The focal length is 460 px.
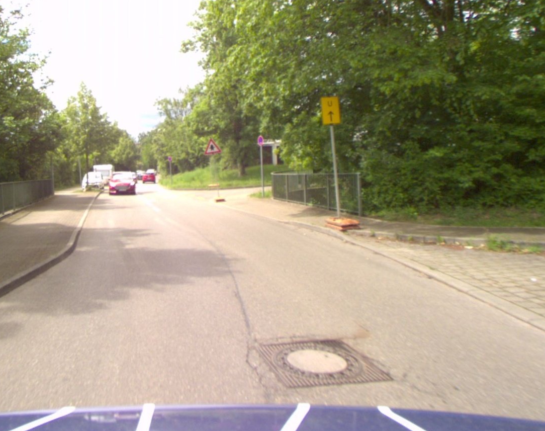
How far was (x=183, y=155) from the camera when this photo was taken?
2178 inches

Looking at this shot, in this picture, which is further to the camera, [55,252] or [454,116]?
[454,116]

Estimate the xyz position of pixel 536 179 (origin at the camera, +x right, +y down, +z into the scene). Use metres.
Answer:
(5.22, -0.82, 11.43)

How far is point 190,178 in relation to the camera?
130 feet

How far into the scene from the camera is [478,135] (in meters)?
11.5

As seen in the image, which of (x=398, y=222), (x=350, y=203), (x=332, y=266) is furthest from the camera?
(x=350, y=203)

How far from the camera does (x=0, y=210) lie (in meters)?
13.2

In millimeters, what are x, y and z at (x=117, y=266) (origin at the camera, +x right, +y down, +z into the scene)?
(-2758, 921, 7728)

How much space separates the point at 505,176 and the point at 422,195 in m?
1.63

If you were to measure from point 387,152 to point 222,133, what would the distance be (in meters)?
27.3

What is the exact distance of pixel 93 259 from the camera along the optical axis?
26.8 ft

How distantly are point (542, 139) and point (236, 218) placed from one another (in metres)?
7.86

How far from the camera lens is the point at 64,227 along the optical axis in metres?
12.6

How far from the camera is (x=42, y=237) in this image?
34.0 ft

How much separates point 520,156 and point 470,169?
2291 millimetres

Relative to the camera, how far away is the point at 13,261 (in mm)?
7338

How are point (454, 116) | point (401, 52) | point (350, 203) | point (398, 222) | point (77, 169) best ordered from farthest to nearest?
point (77, 169) → point (350, 203) → point (398, 222) → point (454, 116) → point (401, 52)

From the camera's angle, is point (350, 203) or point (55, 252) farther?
point (350, 203)

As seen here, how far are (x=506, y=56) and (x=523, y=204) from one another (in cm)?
377

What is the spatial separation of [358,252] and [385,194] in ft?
11.5

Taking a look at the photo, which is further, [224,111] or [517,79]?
[224,111]

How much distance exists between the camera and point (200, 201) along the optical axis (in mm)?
22352

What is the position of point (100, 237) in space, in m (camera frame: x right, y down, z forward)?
(-4.44, 0.60, 11.11)
